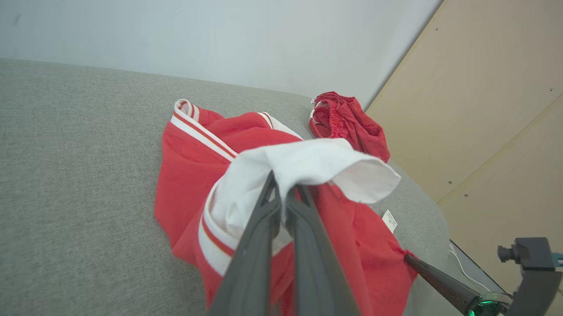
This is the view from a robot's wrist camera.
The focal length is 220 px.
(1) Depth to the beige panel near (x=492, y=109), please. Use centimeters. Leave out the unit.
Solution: 81.9
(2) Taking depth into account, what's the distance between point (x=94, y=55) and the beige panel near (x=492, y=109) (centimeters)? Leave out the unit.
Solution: 127.6
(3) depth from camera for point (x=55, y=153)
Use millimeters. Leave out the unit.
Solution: 153
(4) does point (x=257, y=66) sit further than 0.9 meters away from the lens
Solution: no
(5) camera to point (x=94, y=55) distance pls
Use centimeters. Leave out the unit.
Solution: 35.9
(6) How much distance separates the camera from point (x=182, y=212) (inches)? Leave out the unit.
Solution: 6.3
